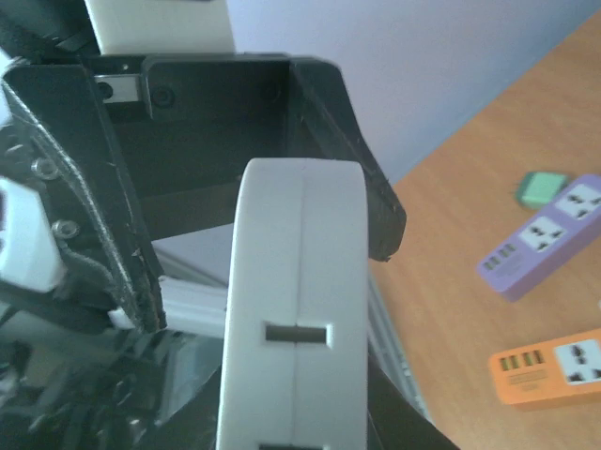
Viewed in portrait after an anticlockwise quarter-turn, does the green plug lie toward the top or bottom?
Top.
Scanning sideways across the image, starting from which edge, right or left, would the purple power strip turn up sooner?
Right.
If the green plug were slid sideways to the farther side edge of the photo, which edge would it reach, left or right?
Left.
